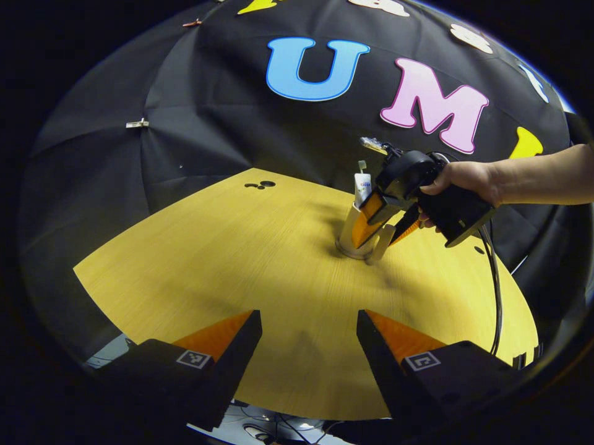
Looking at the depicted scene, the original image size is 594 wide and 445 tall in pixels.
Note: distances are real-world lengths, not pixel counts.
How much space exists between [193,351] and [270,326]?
159 mm

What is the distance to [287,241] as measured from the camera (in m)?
0.395

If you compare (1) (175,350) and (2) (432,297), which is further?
(2) (432,297)

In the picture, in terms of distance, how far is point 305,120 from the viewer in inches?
22.05

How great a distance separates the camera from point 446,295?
29.6cm

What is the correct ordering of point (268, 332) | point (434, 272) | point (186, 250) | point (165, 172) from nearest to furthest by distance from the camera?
1. point (268, 332)
2. point (186, 250)
3. point (434, 272)
4. point (165, 172)

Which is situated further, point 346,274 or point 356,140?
point 356,140

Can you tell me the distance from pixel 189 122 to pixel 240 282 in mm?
643

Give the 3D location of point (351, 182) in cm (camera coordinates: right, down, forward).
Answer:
(19.3, -16.4, 67.9)

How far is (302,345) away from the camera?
200 mm

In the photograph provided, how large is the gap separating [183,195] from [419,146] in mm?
856

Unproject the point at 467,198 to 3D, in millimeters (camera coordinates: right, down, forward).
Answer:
(200, -34, 169)

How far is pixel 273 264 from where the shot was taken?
329 millimetres

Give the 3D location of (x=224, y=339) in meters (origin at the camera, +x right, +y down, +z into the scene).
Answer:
(-0.048, 0.083, 0.099)

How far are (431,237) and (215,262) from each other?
1.929 ft

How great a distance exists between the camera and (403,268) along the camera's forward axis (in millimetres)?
367

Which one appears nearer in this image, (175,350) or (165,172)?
(175,350)

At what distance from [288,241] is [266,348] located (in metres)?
0.241

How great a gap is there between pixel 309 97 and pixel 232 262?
0.557 meters

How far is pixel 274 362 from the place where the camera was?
173 mm

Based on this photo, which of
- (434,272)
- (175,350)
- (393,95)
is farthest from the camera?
(393,95)

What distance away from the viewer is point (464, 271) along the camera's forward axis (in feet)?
1.212

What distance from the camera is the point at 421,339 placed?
0.284 feet
